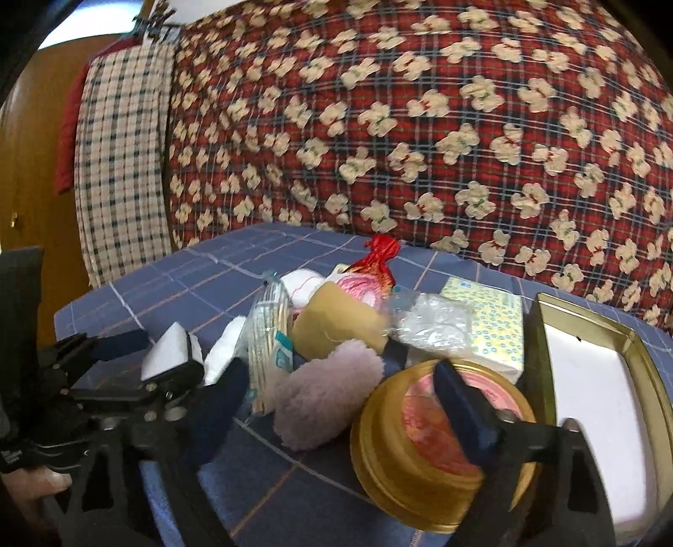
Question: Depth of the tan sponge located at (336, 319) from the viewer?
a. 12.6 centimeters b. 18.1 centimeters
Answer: b.

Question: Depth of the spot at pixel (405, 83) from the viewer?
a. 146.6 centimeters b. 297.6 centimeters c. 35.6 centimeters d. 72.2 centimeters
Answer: c.

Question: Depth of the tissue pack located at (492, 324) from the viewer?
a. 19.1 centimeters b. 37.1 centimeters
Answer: a.

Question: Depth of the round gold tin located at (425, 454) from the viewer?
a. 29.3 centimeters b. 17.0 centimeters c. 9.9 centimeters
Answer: c.

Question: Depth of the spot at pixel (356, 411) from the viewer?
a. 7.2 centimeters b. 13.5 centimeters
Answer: b.

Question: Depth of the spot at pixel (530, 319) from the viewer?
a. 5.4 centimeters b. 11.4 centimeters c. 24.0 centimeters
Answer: c.

